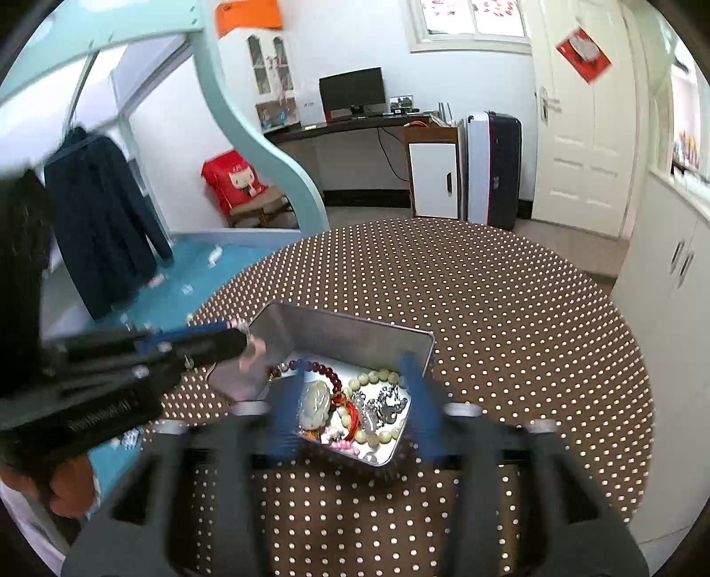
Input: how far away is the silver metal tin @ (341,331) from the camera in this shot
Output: The camera is 0.213 metres from the silver metal tin @ (341,331).
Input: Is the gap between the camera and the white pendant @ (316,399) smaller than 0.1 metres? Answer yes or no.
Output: no
